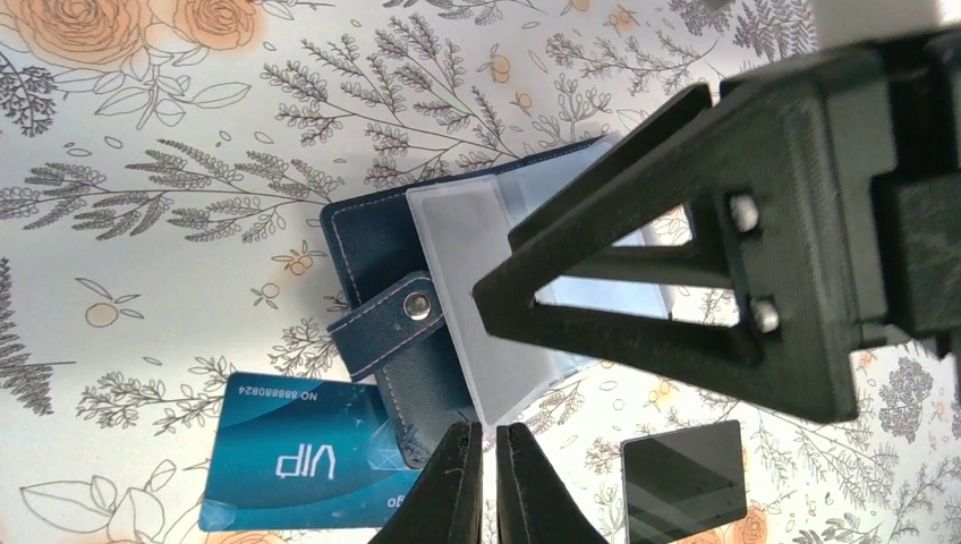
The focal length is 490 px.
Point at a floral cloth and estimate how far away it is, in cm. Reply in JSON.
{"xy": [209, 113], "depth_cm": 17.9}
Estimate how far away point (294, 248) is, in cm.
18.7
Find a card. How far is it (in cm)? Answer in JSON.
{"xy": [308, 470], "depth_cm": 18.1}
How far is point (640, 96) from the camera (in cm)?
27.0
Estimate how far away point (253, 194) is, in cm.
18.3
